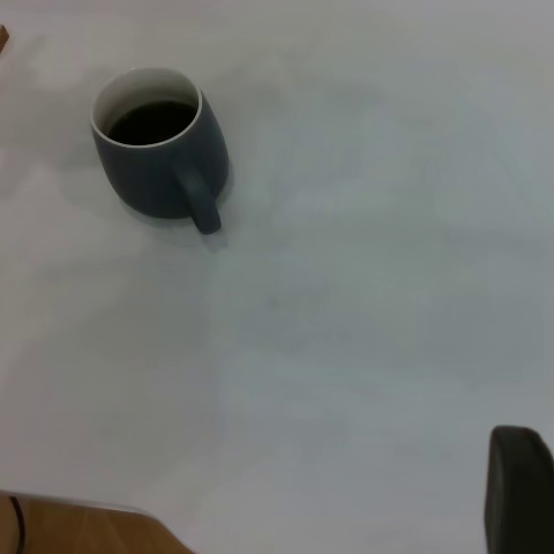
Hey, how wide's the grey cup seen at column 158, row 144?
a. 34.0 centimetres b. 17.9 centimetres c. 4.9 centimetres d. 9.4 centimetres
d
